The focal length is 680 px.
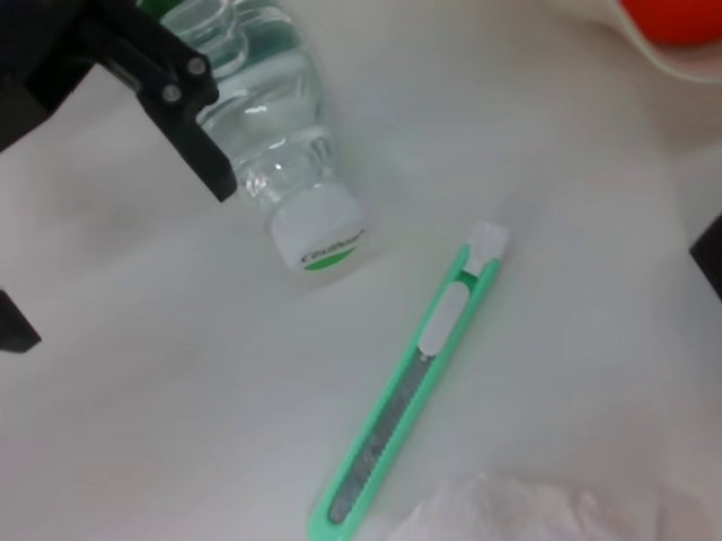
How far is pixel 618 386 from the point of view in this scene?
0.773ft

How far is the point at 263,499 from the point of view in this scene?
0.236 m

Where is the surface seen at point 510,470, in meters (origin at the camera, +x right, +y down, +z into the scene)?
(0.048, 0.067, 0.231)

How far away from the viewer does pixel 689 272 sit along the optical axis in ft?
0.806

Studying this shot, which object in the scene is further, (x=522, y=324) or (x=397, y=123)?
(x=397, y=123)

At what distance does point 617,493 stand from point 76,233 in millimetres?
223

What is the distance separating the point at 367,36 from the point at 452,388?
153 mm

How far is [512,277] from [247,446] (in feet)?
0.371

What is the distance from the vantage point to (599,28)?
28.1 cm

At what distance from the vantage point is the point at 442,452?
235mm

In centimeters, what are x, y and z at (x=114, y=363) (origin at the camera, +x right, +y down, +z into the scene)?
(-9.5, 3.4, 25.7)

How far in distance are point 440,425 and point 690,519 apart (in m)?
0.084

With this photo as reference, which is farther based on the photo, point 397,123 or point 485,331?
point 397,123

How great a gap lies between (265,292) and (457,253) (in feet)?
0.243

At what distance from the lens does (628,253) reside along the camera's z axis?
0.820 feet

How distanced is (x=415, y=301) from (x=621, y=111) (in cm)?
11.1

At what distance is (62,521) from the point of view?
241 millimetres

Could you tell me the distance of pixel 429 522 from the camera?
0.228 metres

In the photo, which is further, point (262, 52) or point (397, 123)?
point (397, 123)

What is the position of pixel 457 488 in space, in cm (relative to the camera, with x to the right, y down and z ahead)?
(3.0, 7.3, 23.0)

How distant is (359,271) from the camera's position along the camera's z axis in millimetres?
258
